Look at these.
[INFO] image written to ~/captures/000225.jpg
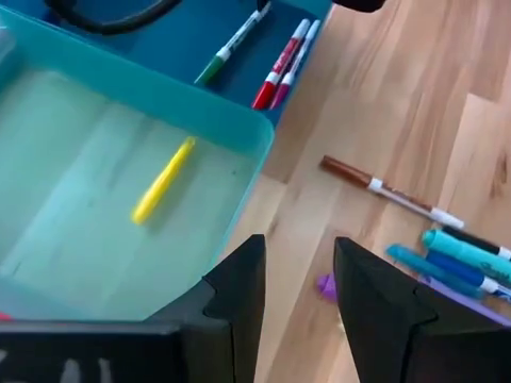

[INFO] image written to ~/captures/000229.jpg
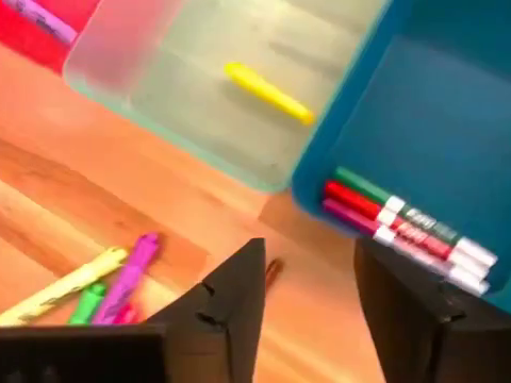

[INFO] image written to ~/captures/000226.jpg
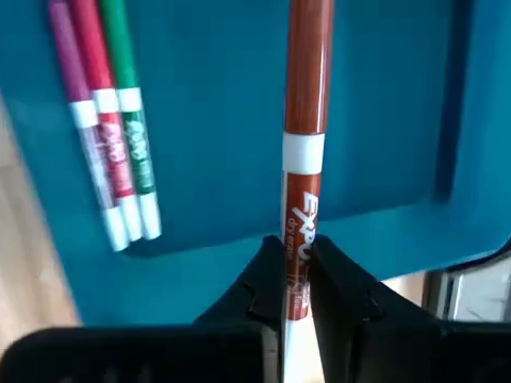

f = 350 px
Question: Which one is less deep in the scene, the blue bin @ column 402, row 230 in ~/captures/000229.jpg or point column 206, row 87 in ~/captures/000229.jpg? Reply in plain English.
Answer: Between the blue bin @ column 402, row 230 in ~/captures/000229.jpg and point column 206, row 87 in ~/captures/000229.jpg, the one more in the foreground is the blue bin @ column 402, row 230 in ~/captures/000229.jpg.

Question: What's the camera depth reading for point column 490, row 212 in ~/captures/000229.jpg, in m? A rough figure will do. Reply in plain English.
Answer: The z-distance from the camera to point column 490, row 212 in ~/captures/000229.jpg is 0.25 metres.

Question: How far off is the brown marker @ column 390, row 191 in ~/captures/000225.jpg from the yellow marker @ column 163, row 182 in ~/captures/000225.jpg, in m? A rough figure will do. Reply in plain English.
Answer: The 3D distance between the yellow marker @ column 163, row 182 in ~/captures/000225.jpg and the brown marker @ column 390, row 191 in ~/captures/000225.jpg comes to 0.20 metres.

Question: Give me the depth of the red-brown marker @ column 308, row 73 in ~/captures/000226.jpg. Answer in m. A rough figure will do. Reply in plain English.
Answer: The z-distance from the camera to the red-brown marker @ column 308, row 73 in ~/captures/000226.jpg is 0.08 metres.

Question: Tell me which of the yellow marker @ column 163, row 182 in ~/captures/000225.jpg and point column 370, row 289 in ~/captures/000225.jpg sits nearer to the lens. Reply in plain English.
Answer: Of point column 370, row 289 in ~/captures/000225.jpg and the yellow marker @ column 163, row 182 in ~/captures/000225.jpg, the one nearer the lens is point column 370, row 289 in ~/captures/000225.jpg.

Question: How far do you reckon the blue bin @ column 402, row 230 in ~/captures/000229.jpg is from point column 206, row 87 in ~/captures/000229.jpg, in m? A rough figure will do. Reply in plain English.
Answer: As the crow flies, the blue bin @ column 402, row 230 in ~/captures/000229.jpg to point column 206, row 87 in ~/captures/000229.jpg is 0.20 metres.

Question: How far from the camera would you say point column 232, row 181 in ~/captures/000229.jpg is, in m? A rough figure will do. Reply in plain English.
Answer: Point column 232, row 181 in ~/captures/000229.jpg is at a depth of 0.30 metres.

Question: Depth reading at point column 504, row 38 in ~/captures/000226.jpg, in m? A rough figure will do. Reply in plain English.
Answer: In camera coordinates, point column 504, row 38 in ~/captures/000226.jpg has a depth of 0.19 metres.

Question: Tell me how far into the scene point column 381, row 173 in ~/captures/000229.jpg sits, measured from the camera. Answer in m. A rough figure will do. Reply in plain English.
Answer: The photo places point column 381, row 173 in ~/captures/000229.jpg at a depth of 0.27 metres.

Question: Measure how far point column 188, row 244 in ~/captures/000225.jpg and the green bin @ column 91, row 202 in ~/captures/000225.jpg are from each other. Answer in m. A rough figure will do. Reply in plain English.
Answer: The real-world distance between point column 188, row 244 in ~/captures/000225.jpg and the green bin @ column 91, row 202 in ~/captures/000225.jpg is approximately 0.09 metres.

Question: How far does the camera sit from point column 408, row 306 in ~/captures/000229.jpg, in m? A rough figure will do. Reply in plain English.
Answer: From the lens, point column 408, row 306 in ~/captures/000229.jpg is about 0.07 metres away.

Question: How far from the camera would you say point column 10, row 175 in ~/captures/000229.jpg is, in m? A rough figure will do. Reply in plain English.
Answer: Looking through the camera, point column 10, row 175 in ~/captures/000229.jpg is about 0.34 metres away.

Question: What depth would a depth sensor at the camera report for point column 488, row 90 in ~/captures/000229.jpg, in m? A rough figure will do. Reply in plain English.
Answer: The estimated depth of point column 488, row 90 in ~/captures/000229.jpg from the camera is 0.26 metres.

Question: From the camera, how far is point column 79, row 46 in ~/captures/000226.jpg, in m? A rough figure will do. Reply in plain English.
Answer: The z-distance from the camera to point column 79, row 46 in ~/captures/000226.jpg is 0.17 metres.

